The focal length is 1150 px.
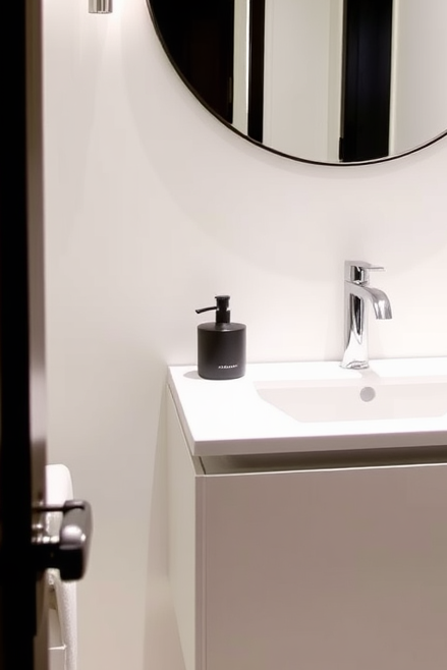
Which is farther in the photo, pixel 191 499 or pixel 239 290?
pixel 239 290

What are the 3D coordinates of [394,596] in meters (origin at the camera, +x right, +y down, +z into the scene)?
(0.23, 0.35, 1.56)

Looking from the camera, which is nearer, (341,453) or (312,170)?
(341,453)

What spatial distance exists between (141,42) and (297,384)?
0.61 metres

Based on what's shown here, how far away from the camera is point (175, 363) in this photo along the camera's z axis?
1957 mm

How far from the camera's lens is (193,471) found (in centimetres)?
154

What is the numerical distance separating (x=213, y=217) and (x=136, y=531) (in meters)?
0.54

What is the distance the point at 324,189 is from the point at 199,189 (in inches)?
8.4

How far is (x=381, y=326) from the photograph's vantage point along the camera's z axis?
1.99m

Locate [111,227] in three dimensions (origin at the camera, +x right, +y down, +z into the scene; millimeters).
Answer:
(-183, -177, 1904)

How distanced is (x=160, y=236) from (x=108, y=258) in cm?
9

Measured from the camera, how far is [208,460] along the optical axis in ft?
5.19

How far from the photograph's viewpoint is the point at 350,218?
1956 mm

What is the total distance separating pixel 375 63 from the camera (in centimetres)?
189

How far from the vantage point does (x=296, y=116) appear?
190 centimetres

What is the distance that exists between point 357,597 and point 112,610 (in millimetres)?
596

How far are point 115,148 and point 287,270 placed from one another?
1.15 feet

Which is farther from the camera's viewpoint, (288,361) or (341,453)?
(288,361)

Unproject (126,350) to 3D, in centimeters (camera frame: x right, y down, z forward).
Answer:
(-16, 2, 194)

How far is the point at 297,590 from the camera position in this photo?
60.6 inches

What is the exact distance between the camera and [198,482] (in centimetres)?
151
